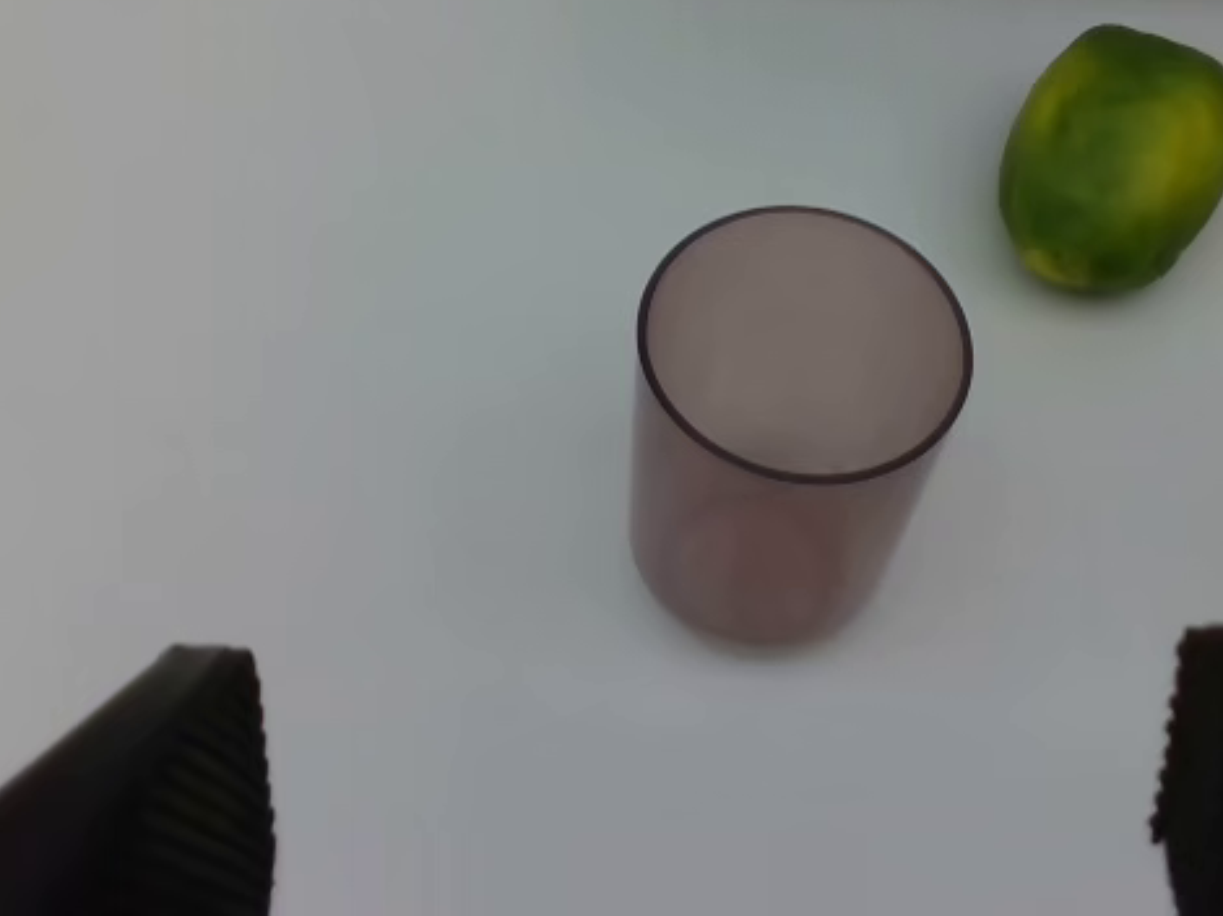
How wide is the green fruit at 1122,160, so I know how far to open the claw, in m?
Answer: 0.060 m
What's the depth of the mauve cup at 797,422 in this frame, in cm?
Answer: 38.6 cm
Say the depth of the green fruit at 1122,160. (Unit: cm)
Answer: 42.8 cm
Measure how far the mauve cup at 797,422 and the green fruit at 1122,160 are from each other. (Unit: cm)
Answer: 12.1 cm
